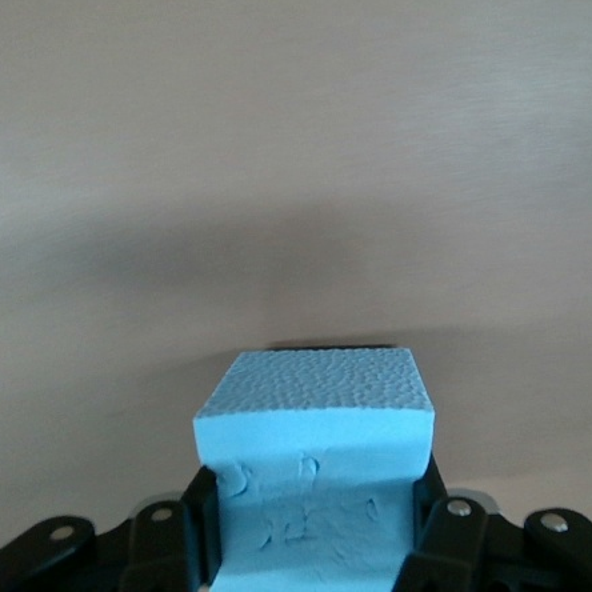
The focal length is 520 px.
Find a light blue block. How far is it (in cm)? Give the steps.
Pixel: (316, 438)
Endpoints: (214, 470), (424, 470)
Size in pixels = 424 - 214 = 210 px
Actual size ≈ 5.4 cm
Depth = focal length · actual size / size in pixels = 520 · 5.4 / 210 = 13.4 cm
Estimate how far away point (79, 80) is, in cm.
17.6
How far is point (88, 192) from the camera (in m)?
0.182
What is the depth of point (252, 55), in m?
0.176
